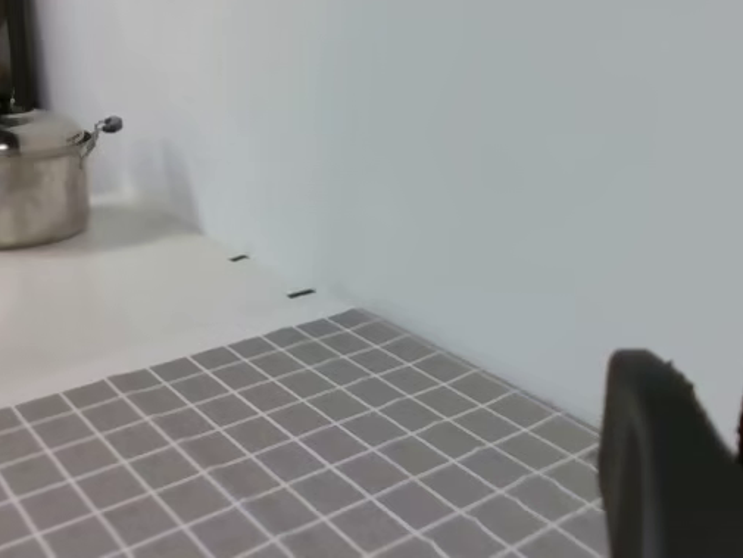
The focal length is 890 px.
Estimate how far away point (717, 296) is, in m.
0.62
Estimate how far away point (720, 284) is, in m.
0.62
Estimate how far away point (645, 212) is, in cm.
65.4
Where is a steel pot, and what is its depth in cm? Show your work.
Location: (5, 183)
Endpoints: (21, 112), (30, 245)
Apparent size = √((30 - 21)² + (245 - 112)²) = 133 px
True size ≈ 18.0 cm
Distance from the camera = focal length · true size / apparent size = 890 · 18.0 / 133 = 120.5 cm
